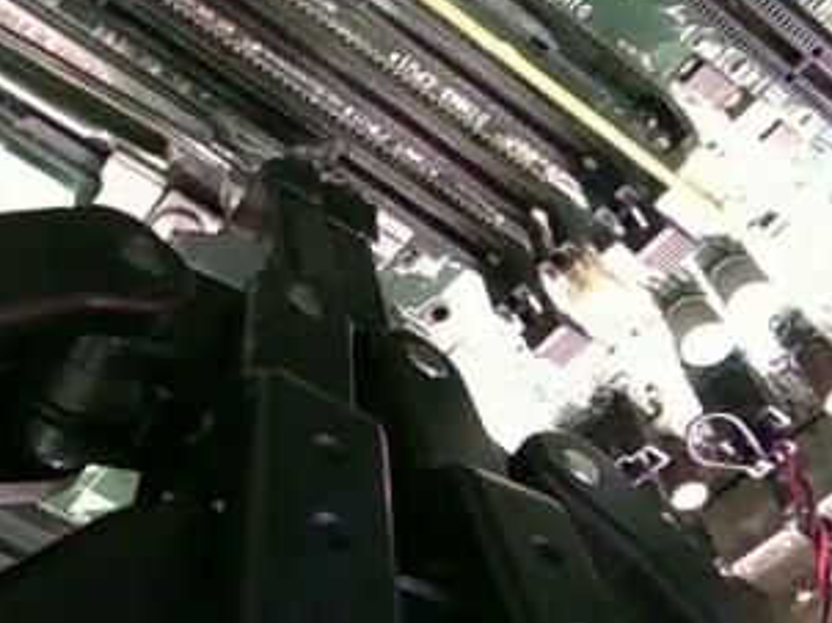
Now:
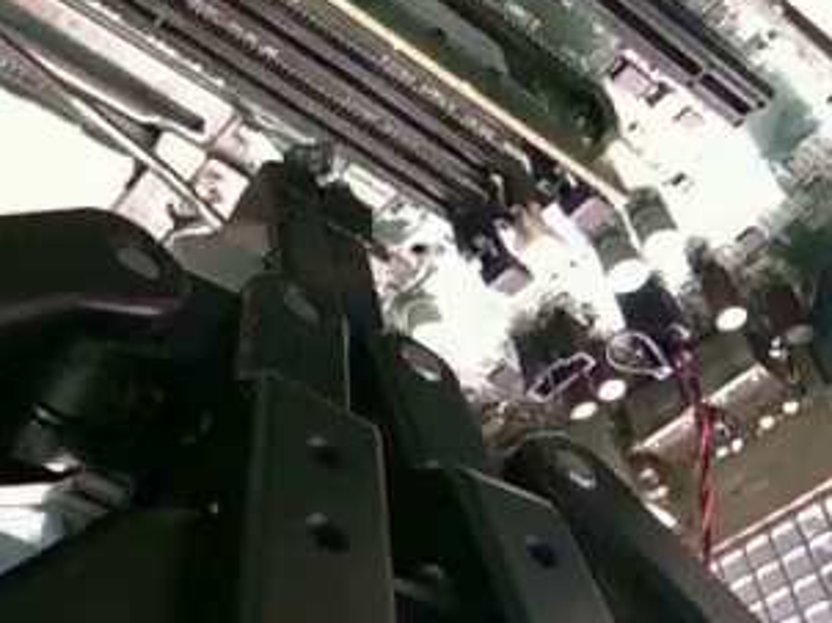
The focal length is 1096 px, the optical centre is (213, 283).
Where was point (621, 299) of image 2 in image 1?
[696, 377]
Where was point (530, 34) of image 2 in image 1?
[578, 22]
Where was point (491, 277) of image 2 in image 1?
[536, 339]
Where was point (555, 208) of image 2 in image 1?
[616, 247]
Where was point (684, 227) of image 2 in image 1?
[776, 283]
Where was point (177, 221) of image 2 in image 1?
hidden
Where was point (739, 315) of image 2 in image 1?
out of view
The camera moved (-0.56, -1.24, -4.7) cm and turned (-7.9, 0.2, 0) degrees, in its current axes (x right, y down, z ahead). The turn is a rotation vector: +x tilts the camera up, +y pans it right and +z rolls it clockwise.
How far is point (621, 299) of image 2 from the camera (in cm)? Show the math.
Same point in image 1: (696, 377)
Lens distortion: small
Corrected for the turn = (696, 377) rotated by (7.9, -0.2, 0) degrees = (690, 226)
Parallax in y = 226 − 299 = -73 px
Pixels from centre = 226 − 283 = -57 px
Depth = (focal length × move down − pixels from centre × move ahead) / parallax = (1096 × (-1.24) − (-57) × (-4.7)) / (-73) = (-1359.04 − 267.9) / (-73) = -1626.94 / (-73) = 22.3 cm
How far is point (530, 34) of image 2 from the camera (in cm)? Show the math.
Same point in image 1: (578, 22)
Lens distortion: small
Corrected for the turn = (578, 22) rotated by (7.9, -0.2, 0) degrees = (590, -144)
Parallax in y = -144 − 34 = -178 px
Pixels from centre = -144 − 283 = -427 px
Depth = (focal length × move down − pixels from centre × move ahead) / parallax = (1096 × (-1.24) − (-427) × (-4.7)) / (-178) = (-1359.04 − 2006.9) / (-178) = -3365.94 / (-178) = 18.9 cm
